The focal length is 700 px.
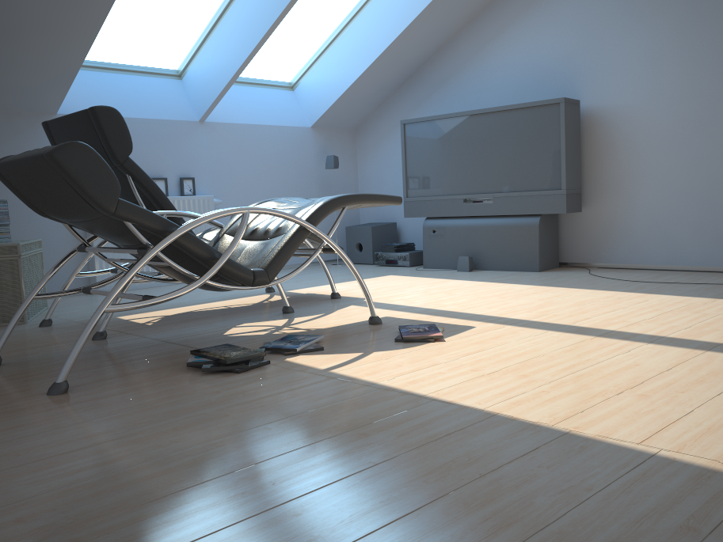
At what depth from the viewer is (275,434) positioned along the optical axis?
205 centimetres

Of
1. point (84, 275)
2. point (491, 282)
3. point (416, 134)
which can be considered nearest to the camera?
point (84, 275)

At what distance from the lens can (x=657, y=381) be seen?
243cm

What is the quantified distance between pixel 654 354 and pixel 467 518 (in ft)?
5.55

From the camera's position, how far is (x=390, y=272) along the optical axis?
657cm

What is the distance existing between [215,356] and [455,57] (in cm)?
502

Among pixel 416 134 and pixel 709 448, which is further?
pixel 416 134

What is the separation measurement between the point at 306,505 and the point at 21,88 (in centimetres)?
483

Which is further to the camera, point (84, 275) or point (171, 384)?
point (84, 275)

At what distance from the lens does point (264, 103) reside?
7.34 m

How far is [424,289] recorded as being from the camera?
524cm

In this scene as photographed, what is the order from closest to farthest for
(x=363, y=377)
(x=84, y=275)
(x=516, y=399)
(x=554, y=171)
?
(x=516, y=399) < (x=363, y=377) < (x=84, y=275) < (x=554, y=171)

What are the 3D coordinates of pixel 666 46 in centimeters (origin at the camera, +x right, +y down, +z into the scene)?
(240, -177, 553)

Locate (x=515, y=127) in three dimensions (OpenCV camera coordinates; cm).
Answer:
(133, -124, 608)

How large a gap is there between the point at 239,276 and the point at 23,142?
10.8 ft

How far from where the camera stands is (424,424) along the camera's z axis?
82.0 inches

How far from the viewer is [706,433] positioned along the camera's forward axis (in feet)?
6.24

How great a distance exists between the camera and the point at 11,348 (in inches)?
142

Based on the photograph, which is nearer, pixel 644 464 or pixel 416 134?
pixel 644 464

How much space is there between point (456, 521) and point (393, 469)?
32 centimetres

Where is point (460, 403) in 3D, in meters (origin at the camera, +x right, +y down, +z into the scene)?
(0.32, 0.43, 2.28)

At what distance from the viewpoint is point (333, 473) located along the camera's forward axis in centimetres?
174

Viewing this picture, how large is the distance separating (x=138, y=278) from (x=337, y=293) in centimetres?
150
